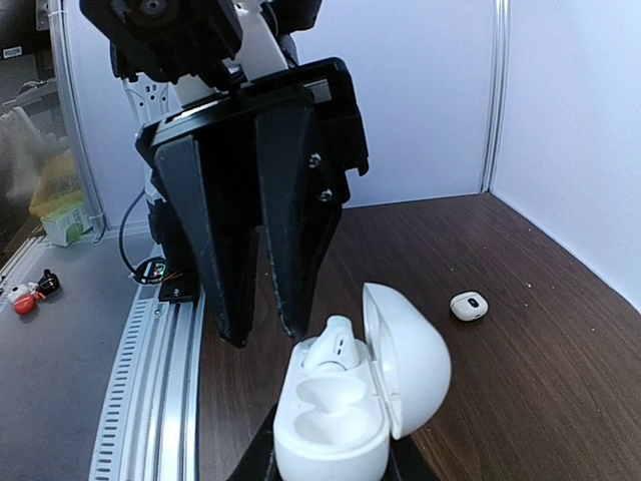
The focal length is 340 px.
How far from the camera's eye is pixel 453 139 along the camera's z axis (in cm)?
80.3

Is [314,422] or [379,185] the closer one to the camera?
[314,422]

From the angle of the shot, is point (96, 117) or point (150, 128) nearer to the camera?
point (150, 128)

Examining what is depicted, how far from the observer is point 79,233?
0.685 metres

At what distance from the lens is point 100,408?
12.70 inches

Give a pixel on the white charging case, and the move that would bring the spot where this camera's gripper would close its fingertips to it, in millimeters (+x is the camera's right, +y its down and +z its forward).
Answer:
(336,430), offset (0, -16, -31)

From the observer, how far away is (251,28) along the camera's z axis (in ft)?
0.385

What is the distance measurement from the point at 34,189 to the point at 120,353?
808mm

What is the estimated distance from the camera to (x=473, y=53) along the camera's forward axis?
0.699m

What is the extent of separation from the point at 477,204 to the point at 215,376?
684 mm

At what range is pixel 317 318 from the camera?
473mm

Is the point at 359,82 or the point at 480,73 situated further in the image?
the point at 480,73

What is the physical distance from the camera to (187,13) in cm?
7.6

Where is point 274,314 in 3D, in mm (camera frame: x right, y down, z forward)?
(-73, 109, 480)

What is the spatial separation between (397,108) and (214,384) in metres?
0.665

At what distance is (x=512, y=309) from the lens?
46.1cm

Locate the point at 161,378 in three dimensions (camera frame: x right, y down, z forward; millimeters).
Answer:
(-207, 177, 372)

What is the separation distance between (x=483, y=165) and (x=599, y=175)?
1.252 ft
